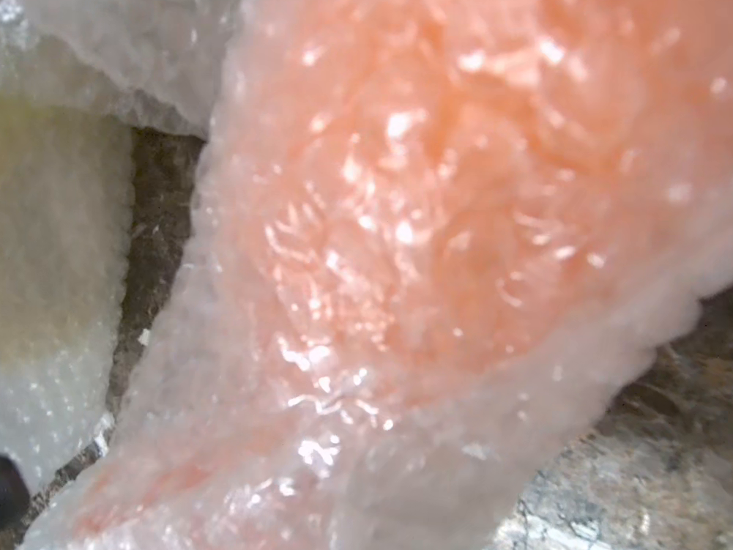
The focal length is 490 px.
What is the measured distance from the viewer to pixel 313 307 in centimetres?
8.0

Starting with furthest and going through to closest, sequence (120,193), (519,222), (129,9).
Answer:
1. (120,193)
2. (129,9)
3. (519,222)

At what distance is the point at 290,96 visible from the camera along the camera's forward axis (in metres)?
0.07

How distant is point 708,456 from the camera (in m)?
0.12

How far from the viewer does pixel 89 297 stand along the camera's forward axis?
0.638 ft

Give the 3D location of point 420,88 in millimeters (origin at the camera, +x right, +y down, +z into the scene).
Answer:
(7, -21, 63)

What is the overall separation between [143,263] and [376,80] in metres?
0.17

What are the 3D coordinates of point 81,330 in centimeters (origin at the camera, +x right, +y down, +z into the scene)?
(-11.6, 2.2, 19.5)

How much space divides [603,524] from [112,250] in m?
0.20

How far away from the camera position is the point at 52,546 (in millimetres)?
105

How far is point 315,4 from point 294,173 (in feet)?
0.07

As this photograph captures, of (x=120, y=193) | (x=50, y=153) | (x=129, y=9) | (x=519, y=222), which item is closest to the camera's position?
(x=519, y=222)

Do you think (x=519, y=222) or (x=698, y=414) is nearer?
(x=519, y=222)

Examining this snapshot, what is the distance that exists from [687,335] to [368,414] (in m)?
0.09

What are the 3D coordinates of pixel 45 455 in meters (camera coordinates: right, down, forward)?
(-0.137, 0.072, 0.199)

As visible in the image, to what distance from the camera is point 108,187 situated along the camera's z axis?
195 millimetres

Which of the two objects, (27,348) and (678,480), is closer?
(678,480)

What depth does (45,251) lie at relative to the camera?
17.5cm

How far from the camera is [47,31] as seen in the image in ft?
0.38

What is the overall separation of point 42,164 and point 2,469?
110mm

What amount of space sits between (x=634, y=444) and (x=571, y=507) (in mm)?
24

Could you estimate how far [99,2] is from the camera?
11.1 centimetres

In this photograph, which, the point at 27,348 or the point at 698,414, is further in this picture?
the point at 27,348
